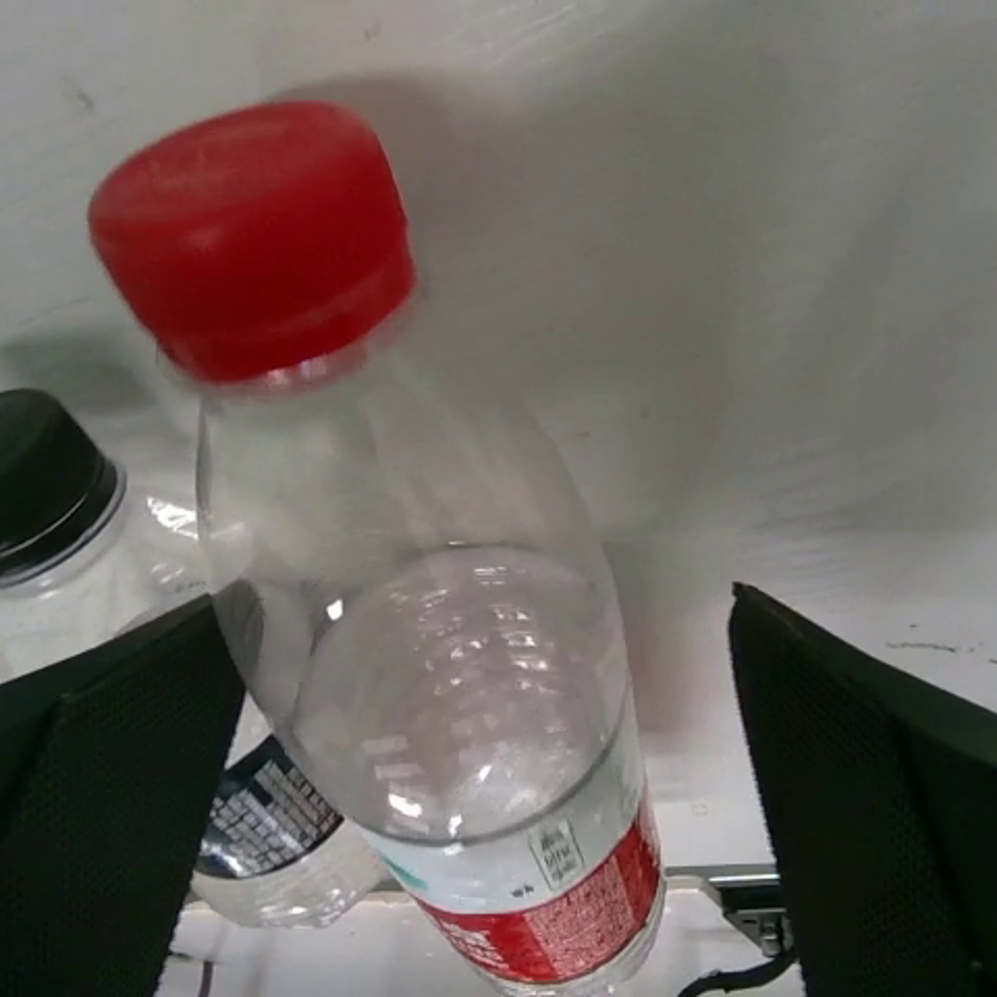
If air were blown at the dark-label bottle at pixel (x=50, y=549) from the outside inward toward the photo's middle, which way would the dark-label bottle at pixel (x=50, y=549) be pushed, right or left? right
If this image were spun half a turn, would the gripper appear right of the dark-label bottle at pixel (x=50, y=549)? no
